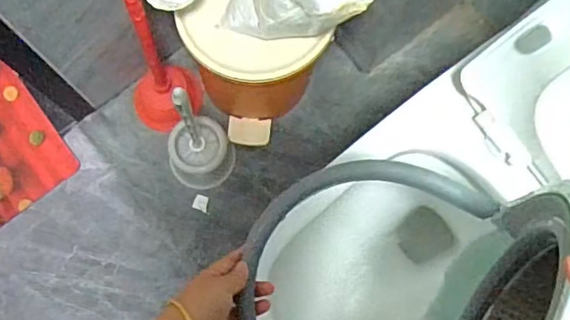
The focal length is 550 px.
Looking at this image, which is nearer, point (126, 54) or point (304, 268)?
point (304, 268)

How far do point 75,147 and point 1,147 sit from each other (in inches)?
6.36

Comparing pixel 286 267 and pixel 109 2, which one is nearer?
pixel 286 267

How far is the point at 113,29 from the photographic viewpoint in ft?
3.29

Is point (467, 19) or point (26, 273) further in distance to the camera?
point (467, 19)

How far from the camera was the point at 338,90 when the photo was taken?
1.22 m

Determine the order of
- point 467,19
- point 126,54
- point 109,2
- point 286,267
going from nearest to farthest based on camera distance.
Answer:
1. point 286,267
2. point 109,2
3. point 126,54
4. point 467,19

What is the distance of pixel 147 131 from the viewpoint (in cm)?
117.5

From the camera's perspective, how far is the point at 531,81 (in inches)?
26.65

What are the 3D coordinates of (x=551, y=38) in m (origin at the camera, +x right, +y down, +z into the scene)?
(0.263, -0.119, 0.607)

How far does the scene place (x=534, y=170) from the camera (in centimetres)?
74.4

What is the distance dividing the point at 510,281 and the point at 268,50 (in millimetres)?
549

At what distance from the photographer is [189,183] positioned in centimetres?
113.4

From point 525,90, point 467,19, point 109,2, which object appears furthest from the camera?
point 467,19

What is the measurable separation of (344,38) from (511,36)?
1.924 ft

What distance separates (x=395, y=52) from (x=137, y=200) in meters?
0.63

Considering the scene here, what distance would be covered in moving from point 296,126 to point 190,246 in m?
0.34

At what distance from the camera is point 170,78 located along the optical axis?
3.732 ft

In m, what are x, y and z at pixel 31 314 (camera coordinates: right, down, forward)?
(-0.541, 0.329, 1.090)

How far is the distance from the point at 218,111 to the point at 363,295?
0.51 m

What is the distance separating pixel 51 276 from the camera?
1.12m

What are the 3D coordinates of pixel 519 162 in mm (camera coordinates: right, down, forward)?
(294, 6, 752)

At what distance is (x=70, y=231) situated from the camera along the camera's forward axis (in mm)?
1136
